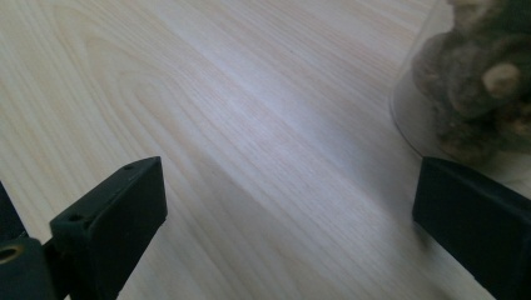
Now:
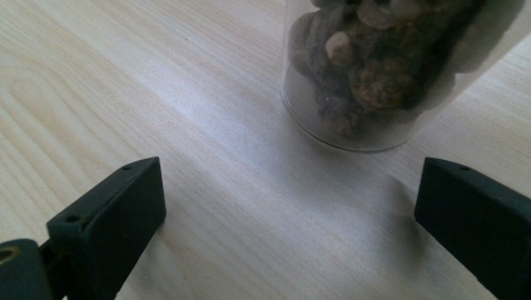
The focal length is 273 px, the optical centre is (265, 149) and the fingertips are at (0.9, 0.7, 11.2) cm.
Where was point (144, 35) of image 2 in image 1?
[251, 46]
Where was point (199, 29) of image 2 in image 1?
[305, 42]
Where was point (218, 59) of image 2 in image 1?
[324, 73]
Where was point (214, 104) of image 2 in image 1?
[322, 118]
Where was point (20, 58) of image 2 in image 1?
[142, 64]
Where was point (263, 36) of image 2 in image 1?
[369, 52]
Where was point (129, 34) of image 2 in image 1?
[237, 44]
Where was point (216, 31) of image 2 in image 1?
[321, 45]
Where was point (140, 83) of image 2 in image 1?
[250, 93]
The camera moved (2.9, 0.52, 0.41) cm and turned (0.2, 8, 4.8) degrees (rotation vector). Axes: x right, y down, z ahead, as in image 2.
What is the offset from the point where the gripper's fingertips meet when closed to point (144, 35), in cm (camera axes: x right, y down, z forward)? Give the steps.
Match in image 1: (251, 46)
Lens distortion: small
Without the rotation = (251, 46) rotated by (-0.2, -8, -4.8) degrees = (204, 48)
Parallax in x = 204 - 144 = 60 px
Pixels from centre = 204 - 265 = -61 px
Depth = (focal length × move right - pixels from centre × move ahead) / parallax = (273 × 2.9 - (-61) × 0.41) / 60 = (791.7 - (-25.01)) / 60 = 816.71 / 60 = 13.6 cm
Right of the camera = (x - centre x) × depth / focal length = (144 - 265) × 13.6 / 273 = -6.0 cm
Down from the camera = (y - centre y) × depth / focal length = (35 - 149) × 13.6 / 273 = -5.7 cm
From the fingertips = (right, down, depth) - fingertips = (-6.0, -5.7, 13.6) - (0.9, 0.7, 11.2) = (-6.9, -6.4, 2.4) cm
Between the fingers? no
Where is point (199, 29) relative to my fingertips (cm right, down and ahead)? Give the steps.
Match in image 1: (305, 42)
Lens distortion: small
Without the rotation = (305, 42) rotated by (-0.2, -8, -4.8) degrees = (258, 43)
Parallax in x = 258 - 199 = 59 px
Pixels from centre = 258 - 265 = -7 px
Depth = (focal length × move right - pixels from centre × move ahead) / parallax = (273 × 2.9 - (-7) × 0.41) / 59 = (791.7 - (-2.87)) / 59 = 794.57 / 59 = 13.5 cm
Right of the camera = (x - centre x) × depth / focal length = (199 - 265) × 13.5 / 273 = -3.3 cm
Down from the camera = (y - centre y) × depth / focal length = (29 - 149) × 13.5 / 273 = -5.9 cm
From the fingertips = (right, down, depth) - fingertips = (-3.3, -5.9, 13.5) - (0.9, 0.7, 11.2) = (-4.2, -6.6, 2.3) cm
Between the fingers? no
